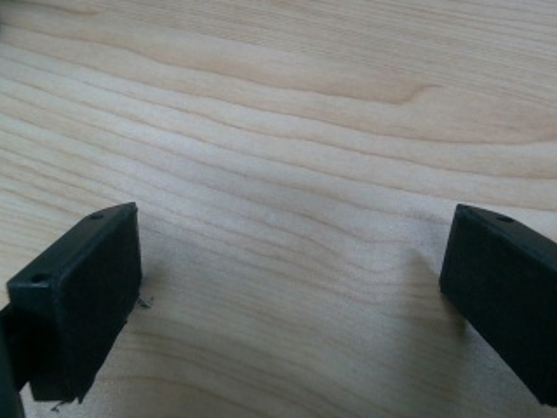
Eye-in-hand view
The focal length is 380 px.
Looking at this photo, what's the depth of pixel column 366, row 291? Around 10.2 centimeters
Is it pixel column 84, row 138 or pixel column 550, row 298 that's closer to the camera? Pixel column 550, row 298
From where this photo was taken, how far away is pixel column 549, row 143? Around 12.8 centimeters
Compare the depth of pixel column 110, row 166 and pixel column 108, row 363. Which is farther? Pixel column 110, row 166
Give me the range from the camera to pixel column 140, row 291. Around 10.0 centimeters
